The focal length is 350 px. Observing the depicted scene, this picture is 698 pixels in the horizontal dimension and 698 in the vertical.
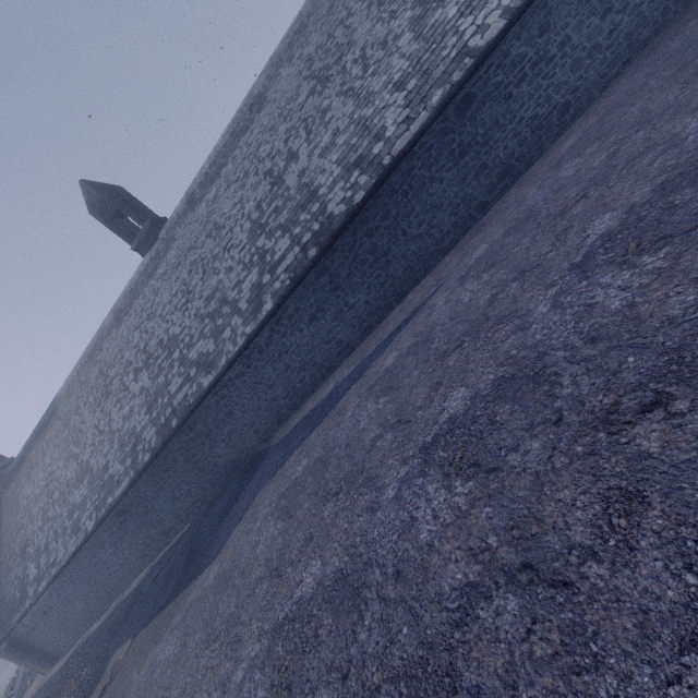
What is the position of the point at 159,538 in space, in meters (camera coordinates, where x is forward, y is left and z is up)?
(14.84, 8.04, -8.04)

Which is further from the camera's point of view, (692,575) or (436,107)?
(436,107)

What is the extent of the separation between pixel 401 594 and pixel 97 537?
1687 cm

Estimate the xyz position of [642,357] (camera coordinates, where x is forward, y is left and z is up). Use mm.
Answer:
(3203, -2698, -75)

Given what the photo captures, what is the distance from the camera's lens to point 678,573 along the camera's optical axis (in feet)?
6.89

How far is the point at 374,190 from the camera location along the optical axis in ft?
31.2

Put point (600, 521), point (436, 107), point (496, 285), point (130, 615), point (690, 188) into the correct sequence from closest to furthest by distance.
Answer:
1. point (600, 521)
2. point (690, 188)
3. point (496, 285)
4. point (436, 107)
5. point (130, 615)

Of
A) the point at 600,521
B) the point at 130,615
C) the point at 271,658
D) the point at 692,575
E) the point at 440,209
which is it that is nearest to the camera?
the point at 692,575

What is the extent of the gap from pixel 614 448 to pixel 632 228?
3.22 meters

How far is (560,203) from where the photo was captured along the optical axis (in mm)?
6590

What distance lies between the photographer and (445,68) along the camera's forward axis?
29.1 feet

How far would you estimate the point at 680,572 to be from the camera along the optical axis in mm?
2100

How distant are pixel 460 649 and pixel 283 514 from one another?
17.2 feet

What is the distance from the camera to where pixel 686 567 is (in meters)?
2.09

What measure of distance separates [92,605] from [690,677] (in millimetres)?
22901

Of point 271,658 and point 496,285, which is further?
point 496,285

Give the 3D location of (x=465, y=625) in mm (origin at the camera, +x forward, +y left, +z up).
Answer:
(2898, -965, -2296)

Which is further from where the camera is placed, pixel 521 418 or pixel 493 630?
pixel 521 418

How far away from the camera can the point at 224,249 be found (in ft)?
43.4

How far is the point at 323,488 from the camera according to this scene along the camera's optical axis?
668 cm

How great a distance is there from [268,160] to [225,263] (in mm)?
4035

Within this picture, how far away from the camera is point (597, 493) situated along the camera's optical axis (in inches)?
108

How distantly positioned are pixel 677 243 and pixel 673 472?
2.69 meters
